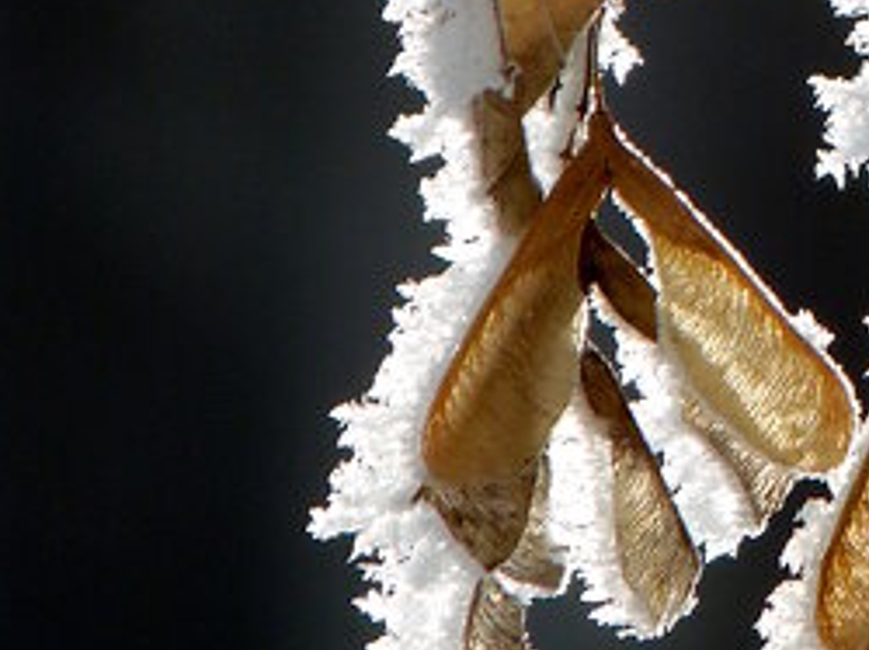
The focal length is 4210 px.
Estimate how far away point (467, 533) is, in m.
0.36
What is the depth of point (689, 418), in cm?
37.9
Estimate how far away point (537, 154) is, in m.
0.38
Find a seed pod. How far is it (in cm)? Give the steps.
Location: (519, 345)
Opposite edges: (460, 484), (596, 151)
Apparent size = √((596 - 460)² + (484 - 151)²) = 360 px
True size ≈ 3.1 cm
Distance from the camera = focal length × true size / apparent size = 4210 × 3.1 / 360 = 36.3 cm
